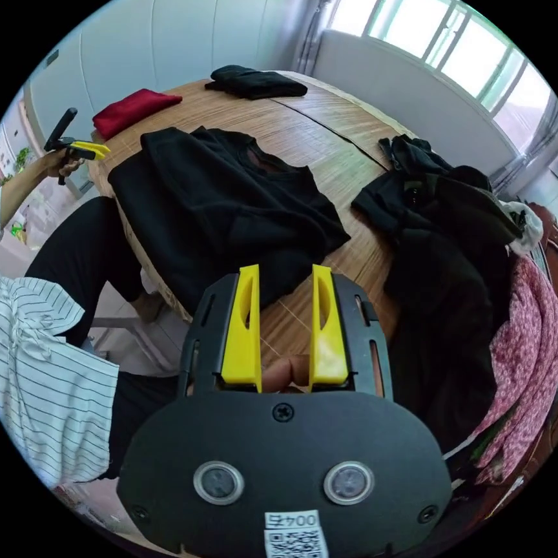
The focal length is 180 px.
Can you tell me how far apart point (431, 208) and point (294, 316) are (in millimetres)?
447

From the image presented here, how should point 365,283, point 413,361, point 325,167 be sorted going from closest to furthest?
point 413,361, point 365,283, point 325,167

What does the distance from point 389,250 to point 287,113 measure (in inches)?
29.02

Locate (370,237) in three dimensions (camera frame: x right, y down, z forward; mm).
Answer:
(247, -113, 440)

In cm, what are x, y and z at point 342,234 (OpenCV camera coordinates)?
(14.7, -10.3, 39.2)

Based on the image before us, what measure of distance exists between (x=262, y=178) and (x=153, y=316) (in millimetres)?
758

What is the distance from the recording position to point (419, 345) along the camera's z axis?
0.30 metres

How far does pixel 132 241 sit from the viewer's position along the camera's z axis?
0.35m

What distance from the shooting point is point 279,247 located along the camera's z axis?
34.2 centimetres

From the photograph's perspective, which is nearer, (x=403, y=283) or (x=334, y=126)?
(x=403, y=283)

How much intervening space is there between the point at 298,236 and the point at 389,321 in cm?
28.5

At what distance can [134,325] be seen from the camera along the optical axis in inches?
26.32

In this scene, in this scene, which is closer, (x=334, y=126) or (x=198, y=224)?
(x=198, y=224)

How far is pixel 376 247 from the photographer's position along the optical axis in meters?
0.43

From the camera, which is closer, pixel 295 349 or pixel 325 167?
pixel 295 349

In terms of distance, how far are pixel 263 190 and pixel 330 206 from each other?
16.2 centimetres

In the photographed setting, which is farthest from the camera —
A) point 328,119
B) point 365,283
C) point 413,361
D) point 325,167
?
point 328,119

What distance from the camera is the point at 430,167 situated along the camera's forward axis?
45.9 centimetres

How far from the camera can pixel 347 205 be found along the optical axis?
46.2 cm

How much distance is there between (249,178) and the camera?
0.38 meters

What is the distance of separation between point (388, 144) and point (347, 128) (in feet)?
0.70

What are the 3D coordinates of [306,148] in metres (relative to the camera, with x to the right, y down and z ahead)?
(0.092, -0.454, 0.522)

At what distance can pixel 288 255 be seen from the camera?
336 mm
